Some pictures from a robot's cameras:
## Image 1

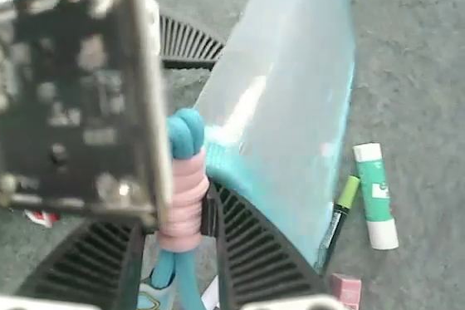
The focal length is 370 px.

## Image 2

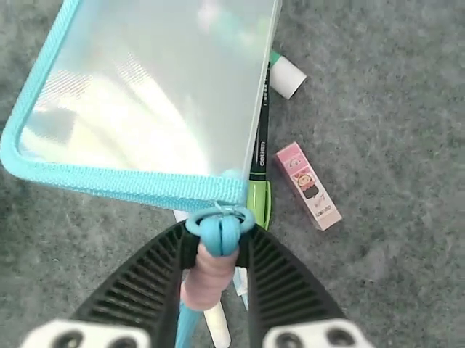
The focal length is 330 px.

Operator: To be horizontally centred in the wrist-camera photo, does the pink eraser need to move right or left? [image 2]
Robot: Left
